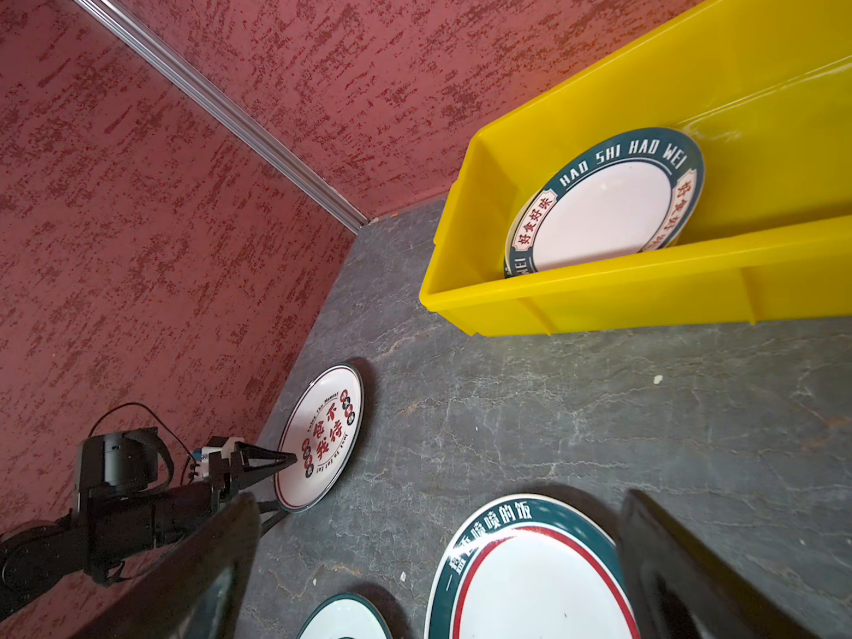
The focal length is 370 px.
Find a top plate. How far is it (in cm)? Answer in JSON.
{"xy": [615, 204], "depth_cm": 33.8}
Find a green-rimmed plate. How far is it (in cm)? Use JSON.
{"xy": [528, 575], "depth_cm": 27.5}
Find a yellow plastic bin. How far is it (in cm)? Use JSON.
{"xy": [808, 82], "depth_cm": 30.4}
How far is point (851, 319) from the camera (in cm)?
22.6
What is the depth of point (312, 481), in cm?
51.5
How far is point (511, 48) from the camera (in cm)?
42.9
